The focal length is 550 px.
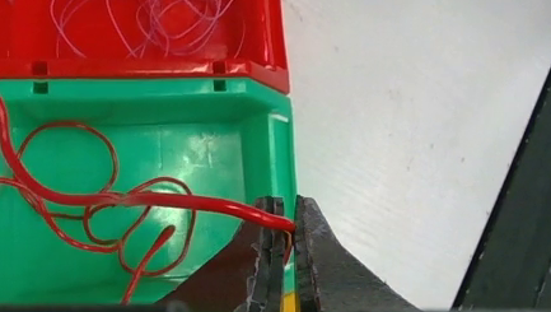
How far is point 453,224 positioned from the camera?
0.419 metres

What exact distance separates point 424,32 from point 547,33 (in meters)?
0.125

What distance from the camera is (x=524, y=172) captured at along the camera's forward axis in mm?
443

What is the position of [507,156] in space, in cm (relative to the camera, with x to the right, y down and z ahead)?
(18.8, 0.0, 44.0)

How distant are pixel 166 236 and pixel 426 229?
0.192 metres

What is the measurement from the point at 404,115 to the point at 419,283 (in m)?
0.126

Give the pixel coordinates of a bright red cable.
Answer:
(69, 201)

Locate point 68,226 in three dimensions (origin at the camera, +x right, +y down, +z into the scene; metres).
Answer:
(-0.124, 0.042, 0.337)

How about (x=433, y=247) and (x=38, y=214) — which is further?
(x=433, y=247)

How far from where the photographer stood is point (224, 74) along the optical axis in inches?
11.67

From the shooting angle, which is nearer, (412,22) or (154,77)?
(154,77)

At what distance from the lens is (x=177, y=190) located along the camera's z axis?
0.359 m

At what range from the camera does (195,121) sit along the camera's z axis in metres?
0.358

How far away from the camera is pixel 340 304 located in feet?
0.252

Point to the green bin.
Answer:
[145, 138]

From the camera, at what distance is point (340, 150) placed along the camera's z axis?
0.398 metres

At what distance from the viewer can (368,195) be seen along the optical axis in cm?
40.1

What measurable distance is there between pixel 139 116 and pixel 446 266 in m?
0.249

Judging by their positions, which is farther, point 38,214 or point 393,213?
point 393,213
